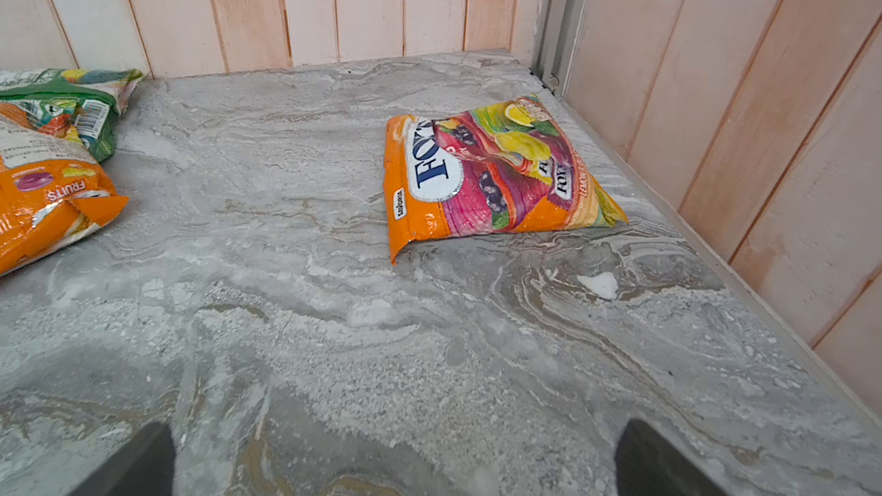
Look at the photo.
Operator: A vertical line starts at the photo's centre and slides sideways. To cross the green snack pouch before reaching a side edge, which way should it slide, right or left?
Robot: left
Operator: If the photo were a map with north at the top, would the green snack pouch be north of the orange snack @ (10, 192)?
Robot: yes
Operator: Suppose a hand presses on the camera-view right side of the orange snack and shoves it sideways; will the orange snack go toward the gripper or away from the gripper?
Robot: away from the gripper
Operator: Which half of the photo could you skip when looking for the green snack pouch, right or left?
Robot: right
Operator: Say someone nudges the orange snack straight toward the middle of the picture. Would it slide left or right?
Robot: right
